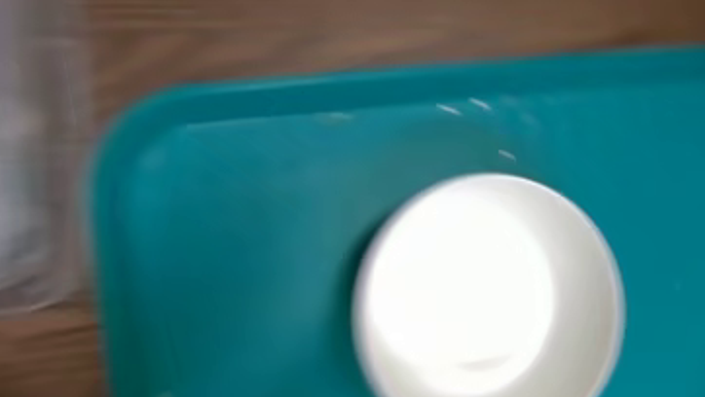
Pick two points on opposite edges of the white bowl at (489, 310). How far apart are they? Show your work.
Real span ≈ 12.7 cm
Edges: (354, 299), (622, 326)
Span in pixels = sqrt((622 - 354)^2 + (326 - 299)^2) = 269 px
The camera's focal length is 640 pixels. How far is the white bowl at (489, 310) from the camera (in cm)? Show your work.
Depth = focal length * real span / span in pixels = 640 * 12.7 / 269 = 30.2 cm
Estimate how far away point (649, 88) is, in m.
0.35
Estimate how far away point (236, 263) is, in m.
0.29
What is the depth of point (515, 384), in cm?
31.1
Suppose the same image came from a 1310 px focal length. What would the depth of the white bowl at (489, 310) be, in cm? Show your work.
Depth = focal length * real span / span in pixels = 1310 * 12.7 / 269 = 61.8 cm
